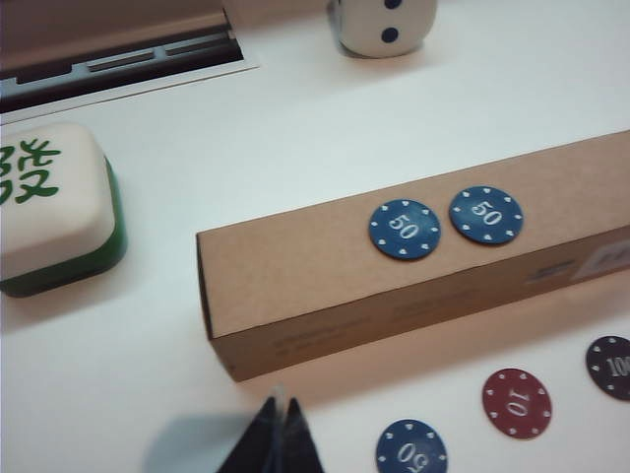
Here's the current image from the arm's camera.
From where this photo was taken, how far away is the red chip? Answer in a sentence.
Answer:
In camera coordinates, the red chip has a depth of 257 millimeters.
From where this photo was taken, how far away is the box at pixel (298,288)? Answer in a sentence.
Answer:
In camera coordinates, the box at pixel (298,288) has a depth of 225 millimeters.
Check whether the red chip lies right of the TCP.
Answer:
Yes
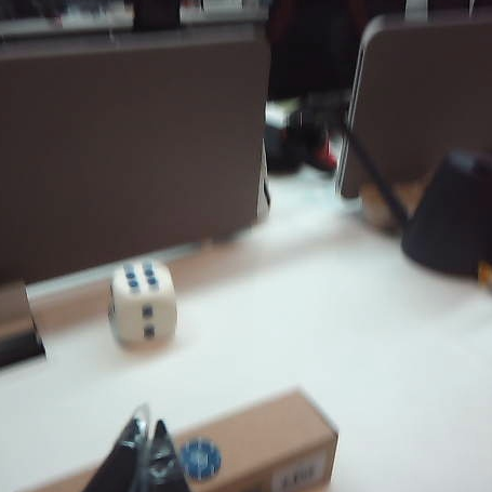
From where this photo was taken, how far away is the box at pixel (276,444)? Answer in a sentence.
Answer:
In camera coordinates, the box at pixel (276,444) has a depth of 457 millimeters.
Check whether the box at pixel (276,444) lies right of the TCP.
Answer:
Yes
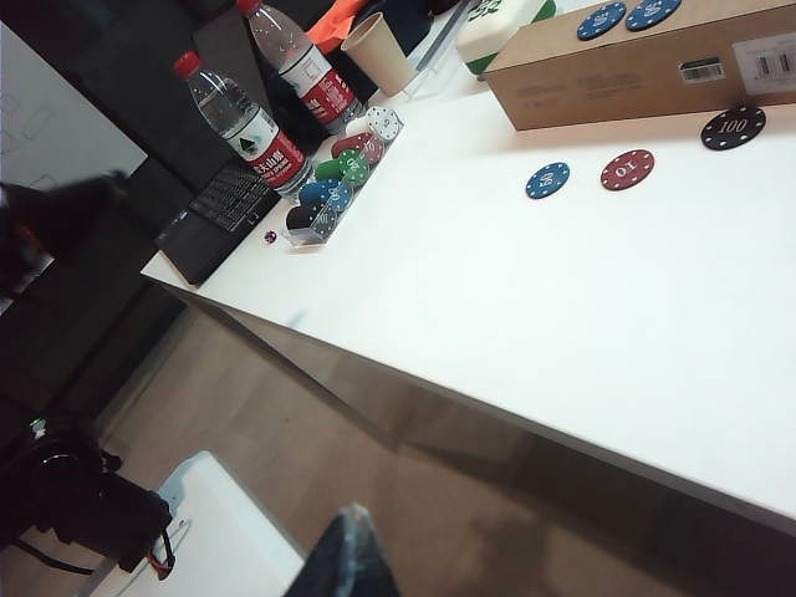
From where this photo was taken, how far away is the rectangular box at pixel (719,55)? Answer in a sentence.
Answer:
In camera coordinates, the rectangular box has a depth of 362 millimeters.
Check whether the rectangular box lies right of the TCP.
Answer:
Yes
